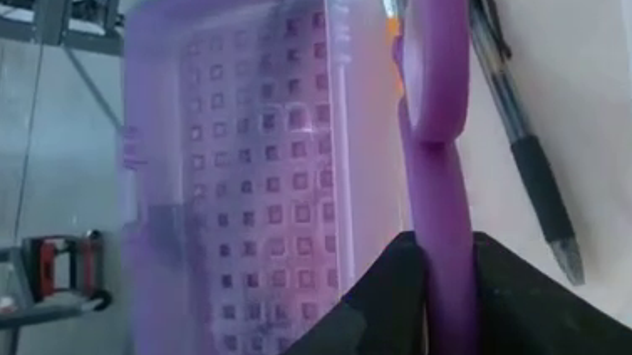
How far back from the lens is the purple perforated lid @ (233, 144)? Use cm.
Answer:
around 31.3 centimeters
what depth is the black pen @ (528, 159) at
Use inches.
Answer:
around 7.3 inches
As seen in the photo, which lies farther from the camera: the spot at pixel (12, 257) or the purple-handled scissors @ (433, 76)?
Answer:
the spot at pixel (12, 257)
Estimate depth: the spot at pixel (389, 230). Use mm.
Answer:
around 236 millimeters
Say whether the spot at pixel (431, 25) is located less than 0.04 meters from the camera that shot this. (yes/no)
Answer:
no
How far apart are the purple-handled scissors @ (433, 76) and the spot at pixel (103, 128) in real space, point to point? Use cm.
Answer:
around 337.2 centimeters
